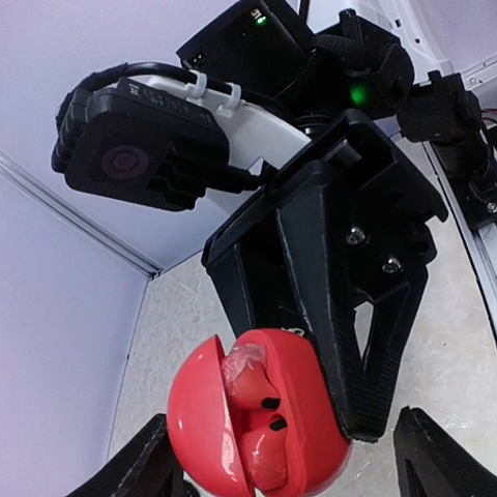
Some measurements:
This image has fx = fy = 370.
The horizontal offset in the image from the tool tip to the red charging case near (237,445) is 0.012 metres to the left.
